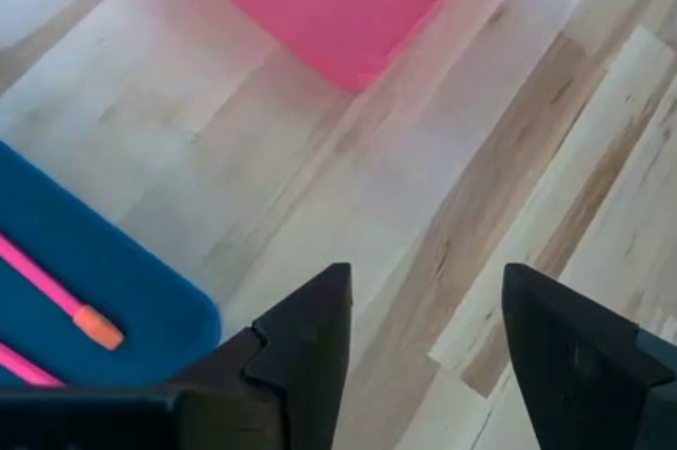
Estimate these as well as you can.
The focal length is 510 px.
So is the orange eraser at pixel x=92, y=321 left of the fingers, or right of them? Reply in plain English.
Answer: To reach the orange eraser at pixel x=92, y=321, the hand has to go left.
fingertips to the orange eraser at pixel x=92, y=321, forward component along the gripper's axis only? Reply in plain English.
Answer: Counting only the direction the gripper points, the orange eraser at pixel x=92, y=321 is ahead of the jaw tips by 114 mm.
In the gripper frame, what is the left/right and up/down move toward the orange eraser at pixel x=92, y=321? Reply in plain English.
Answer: The sideways and vertical offset from the gripper's axis to the orange eraser at pixel x=92, y=321 is 157 mm to the left and 84 mm down.
